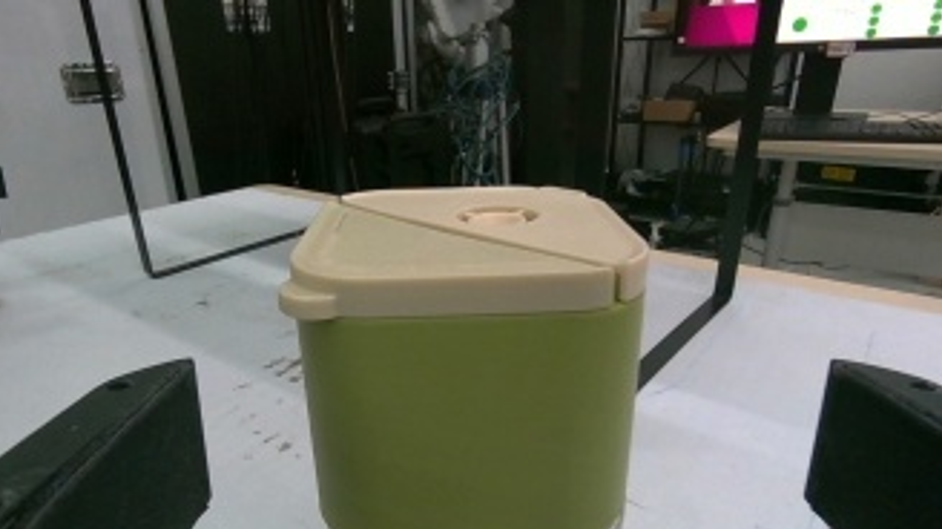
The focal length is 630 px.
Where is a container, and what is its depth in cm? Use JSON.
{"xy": [463, 291], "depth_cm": 9.1}
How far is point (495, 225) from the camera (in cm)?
11.5
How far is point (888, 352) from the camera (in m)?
0.327
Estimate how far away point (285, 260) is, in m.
0.506
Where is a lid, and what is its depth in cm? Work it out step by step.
Pixel: (466, 251)
Edge pixels: (293, 255), (643, 247)
Size in the image = sqrt((643 - 293)^2 + (255 - 247)^2) = 350 px
Real size: about 5.6 cm
Distance = focal length * real size / size in the image = 630 * 5.6 / 350 = 10.1 cm
